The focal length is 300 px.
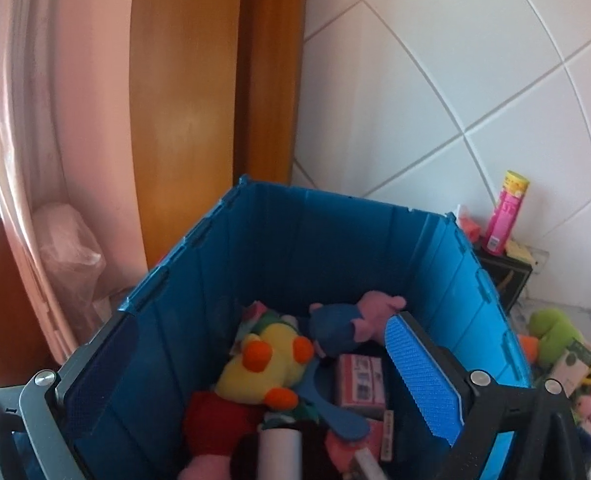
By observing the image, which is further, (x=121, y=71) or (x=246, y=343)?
(x=121, y=71)

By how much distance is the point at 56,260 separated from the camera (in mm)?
825

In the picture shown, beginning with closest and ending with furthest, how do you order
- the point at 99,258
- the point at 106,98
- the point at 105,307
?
the point at 106,98 < the point at 99,258 < the point at 105,307

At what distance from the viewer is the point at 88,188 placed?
101.6 centimetres

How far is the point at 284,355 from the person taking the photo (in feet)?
1.395

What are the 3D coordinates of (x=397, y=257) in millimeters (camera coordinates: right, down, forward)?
(203, 36, 575)

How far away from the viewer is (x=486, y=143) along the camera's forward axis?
645 millimetres

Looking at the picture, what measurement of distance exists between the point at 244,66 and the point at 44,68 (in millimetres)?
908

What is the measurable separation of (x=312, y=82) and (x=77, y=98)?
2.946 feet

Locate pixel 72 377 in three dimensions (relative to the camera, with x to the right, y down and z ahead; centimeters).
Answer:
(-6.2, 4.1, 6.2)

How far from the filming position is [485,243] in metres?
0.673

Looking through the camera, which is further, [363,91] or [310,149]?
[310,149]

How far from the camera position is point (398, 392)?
481mm

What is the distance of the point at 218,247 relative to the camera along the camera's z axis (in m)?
0.418

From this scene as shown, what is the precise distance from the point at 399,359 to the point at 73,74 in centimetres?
130.0

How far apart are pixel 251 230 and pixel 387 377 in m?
0.389

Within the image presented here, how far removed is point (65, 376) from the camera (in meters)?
0.062

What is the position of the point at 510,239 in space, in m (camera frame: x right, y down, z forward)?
(0.651, 0.007, 0.741)

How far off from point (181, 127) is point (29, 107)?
761 millimetres

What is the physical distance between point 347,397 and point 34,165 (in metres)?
1.302

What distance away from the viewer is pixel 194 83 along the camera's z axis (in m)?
0.581

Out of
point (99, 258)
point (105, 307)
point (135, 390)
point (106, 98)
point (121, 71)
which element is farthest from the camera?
point (105, 307)

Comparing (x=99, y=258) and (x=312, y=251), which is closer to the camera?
(x=312, y=251)
